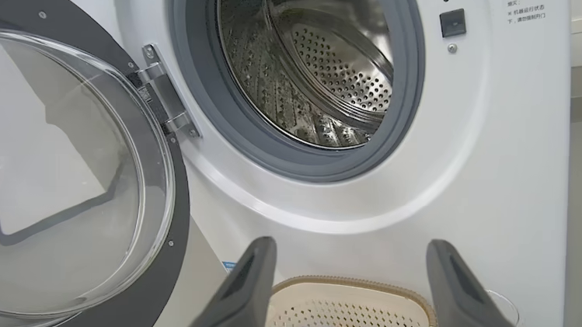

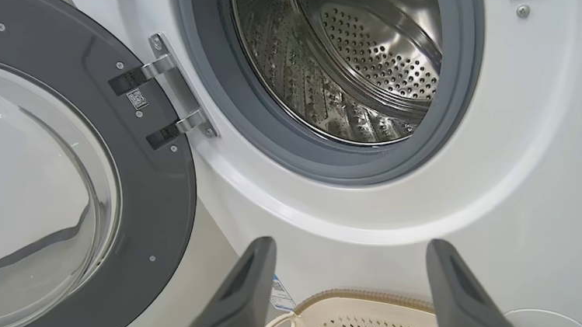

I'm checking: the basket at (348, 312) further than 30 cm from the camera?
yes
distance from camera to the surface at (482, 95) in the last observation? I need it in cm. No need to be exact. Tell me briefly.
That's 30 cm.
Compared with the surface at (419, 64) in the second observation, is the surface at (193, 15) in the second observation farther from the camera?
no
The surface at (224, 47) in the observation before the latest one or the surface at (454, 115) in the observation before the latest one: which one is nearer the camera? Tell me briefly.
That's the surface at (454, 115) in the observation before the latest one.
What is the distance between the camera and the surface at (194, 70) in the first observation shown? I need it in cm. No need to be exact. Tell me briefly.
53 cm.
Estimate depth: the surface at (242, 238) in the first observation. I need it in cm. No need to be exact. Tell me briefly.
Somewhere near 66 cm.
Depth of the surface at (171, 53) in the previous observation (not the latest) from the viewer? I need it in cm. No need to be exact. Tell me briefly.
The camera is 53 cm from the surface at (171, 53) in the previous observation (not the latest).
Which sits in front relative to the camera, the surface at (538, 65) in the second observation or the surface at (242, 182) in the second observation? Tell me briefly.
The surface at (538, 65) in the second observation is nearer.
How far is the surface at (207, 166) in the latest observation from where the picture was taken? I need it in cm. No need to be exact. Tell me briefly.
56 cm, roughly.
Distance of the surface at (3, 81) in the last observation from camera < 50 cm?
yes
